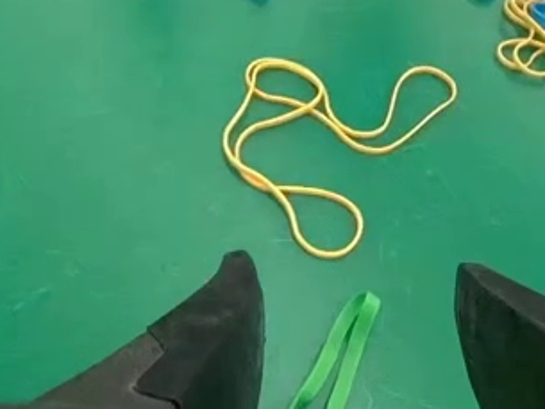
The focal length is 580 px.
> Distance from camera: which is greater, the spot at pixel (397, 334) or the spot at pixel (47, 138)?
The spot at pixel (47, 138).
> camera to the spot at pixel (192, 309) longer than camera to the spot at pixel (315, 163)?
No.
> Work out how far the spot at pixel (104, 104) is from the camera's viewpoint. Measure in centimeters.
29.0 cm.
> Estimate depth: the spot at pixel (47, 315). Measure in centimeters.
22.7 cm.
